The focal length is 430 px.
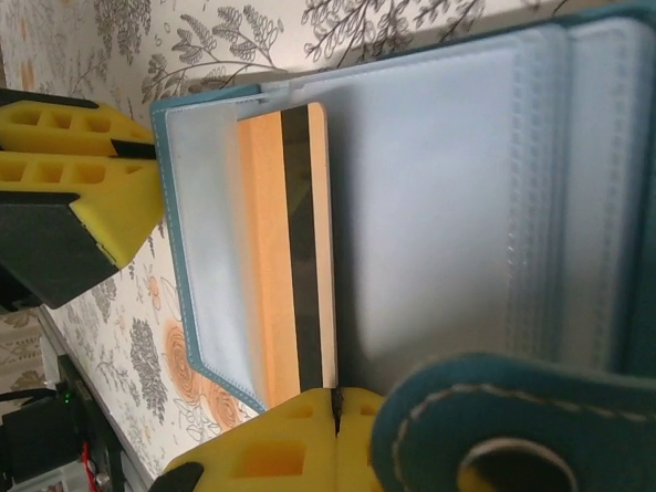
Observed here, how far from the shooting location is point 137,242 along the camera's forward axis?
0.526ft

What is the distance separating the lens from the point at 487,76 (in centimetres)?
7.0

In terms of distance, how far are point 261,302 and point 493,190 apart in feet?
0.227

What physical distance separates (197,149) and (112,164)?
0.034m

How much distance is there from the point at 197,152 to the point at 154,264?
0.096m

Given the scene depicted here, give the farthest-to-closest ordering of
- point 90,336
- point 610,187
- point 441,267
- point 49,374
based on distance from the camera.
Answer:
point 49,374 → point 90,336 → point 441,267 → point 610,187

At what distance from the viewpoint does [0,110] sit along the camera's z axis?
0.156 m

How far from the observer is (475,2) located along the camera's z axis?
0.074 m

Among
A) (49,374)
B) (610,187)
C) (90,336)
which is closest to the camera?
(610,187)

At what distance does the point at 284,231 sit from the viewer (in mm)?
101

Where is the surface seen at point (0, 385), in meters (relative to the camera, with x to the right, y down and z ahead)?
(-0.489, 0.208, 0.640)

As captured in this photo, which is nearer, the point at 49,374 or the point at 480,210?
the point at 480,210

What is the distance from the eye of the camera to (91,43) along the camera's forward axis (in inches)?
9.61

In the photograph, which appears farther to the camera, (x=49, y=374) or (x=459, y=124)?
(x=49, y=374)

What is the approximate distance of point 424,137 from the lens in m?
0.079

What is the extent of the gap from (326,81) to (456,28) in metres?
0.031

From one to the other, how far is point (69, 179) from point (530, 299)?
142 millimetres

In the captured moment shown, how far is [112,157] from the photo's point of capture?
16.4 centimetres

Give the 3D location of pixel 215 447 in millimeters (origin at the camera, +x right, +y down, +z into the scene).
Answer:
(-18, 31, 67)

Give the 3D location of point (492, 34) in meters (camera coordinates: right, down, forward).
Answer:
(0.027, -0.035, 0.070)

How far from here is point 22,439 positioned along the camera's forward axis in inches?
14.55

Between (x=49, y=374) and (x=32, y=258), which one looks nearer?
(x=32, y=258)

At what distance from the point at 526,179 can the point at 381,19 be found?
1.86 inches
